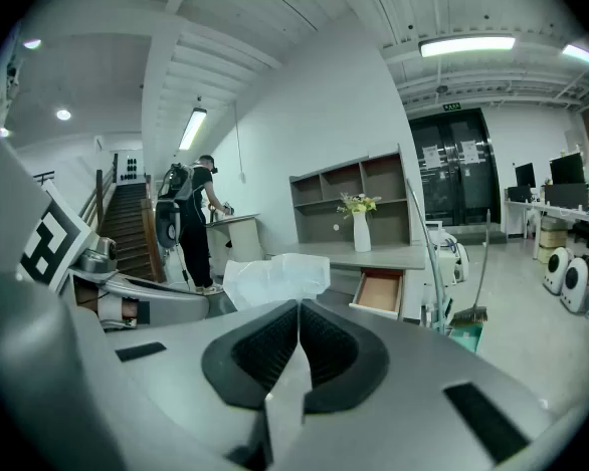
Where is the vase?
The vase is on the desk, in front of the shelves.

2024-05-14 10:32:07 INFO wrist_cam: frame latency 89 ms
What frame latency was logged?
The logged frame latency was 89 ms.

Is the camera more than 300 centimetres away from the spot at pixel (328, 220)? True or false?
False

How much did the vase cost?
Can't tell from the photo.

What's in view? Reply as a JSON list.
["person", "staircase", "desk with shelves", "vase of flowers", "drawer", "broom", "dustpan", "monitors", "ceiling lights", "double doors", "gripper"]

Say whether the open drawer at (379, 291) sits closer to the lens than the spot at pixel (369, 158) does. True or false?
True

